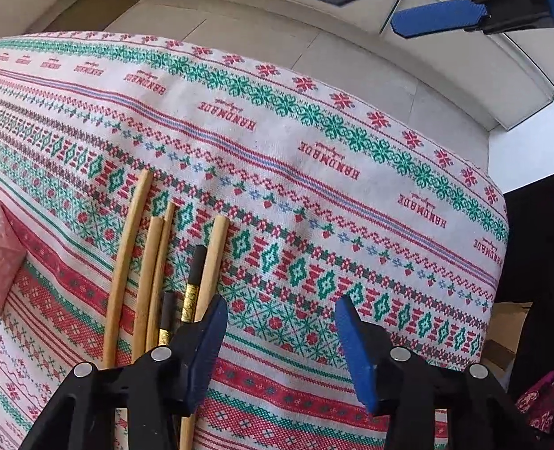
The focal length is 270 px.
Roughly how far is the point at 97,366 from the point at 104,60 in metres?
0.232

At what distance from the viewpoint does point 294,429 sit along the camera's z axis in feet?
0.416

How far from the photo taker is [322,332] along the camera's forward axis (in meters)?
0.142

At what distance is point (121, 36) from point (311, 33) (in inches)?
23.12

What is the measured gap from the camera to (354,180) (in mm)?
162

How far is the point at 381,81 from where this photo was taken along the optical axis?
0.588 m

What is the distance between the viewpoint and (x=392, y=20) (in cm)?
11.8

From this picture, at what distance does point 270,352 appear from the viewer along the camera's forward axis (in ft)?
0.449

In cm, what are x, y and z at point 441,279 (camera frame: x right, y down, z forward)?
(10.8, 3.5, 15.4)

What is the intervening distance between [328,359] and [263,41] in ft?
2.269

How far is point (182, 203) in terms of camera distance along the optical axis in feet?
0.496

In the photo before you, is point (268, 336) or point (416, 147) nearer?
point (268, 336)

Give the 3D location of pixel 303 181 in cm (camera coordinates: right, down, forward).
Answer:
(1.6, -2.5, 15.9)

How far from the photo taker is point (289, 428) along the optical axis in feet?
0.416

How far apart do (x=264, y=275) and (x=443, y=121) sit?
2.288ft

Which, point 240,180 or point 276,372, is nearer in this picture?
point 276,372

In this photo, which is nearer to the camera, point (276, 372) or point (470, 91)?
point (276, 372)
